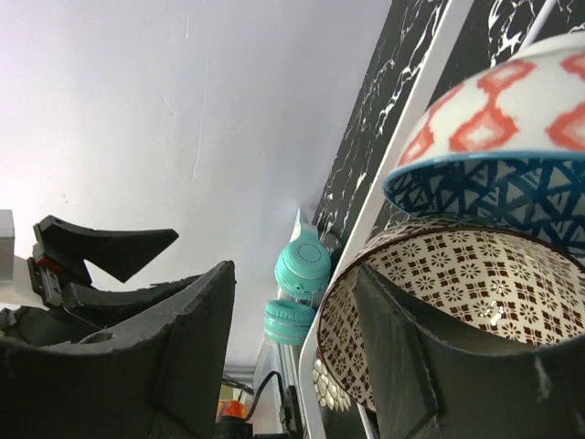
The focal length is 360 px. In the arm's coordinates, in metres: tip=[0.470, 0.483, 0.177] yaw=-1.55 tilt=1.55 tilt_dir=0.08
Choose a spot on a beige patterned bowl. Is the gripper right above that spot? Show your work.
Beige patterned bowl: at (500, 281)
Spot straight below the gripper: (515, 307)
Offset right in the picture ≈ 0.002 m
Offset up in the picture ≈ 0.012 m
Picture right, in the arm's axes = (cos(yaw), sin(yaw)) = (cos(-1.55), sin(-1.55)) = (0.021, -1.000)
Picture up, in the arm's axes = (-sin(yaw), cos(yaw)) = (1.000, 0.021)
Move = offset right × picture right + offset up × picture up = 0.002 × (0.021, -1.000) + 0.012 × (1.000, 0.021) = (0.012, -0.002) m
New position = tip + move = (0.470, 0.483) + (0.012, -0.002) = (0.482, 0.481) m
Distance to move = √(0.012² + (-0.002)²) = 0.012 m
Lined up (within 0.02 m)? 0.012 < 0.02, so yes
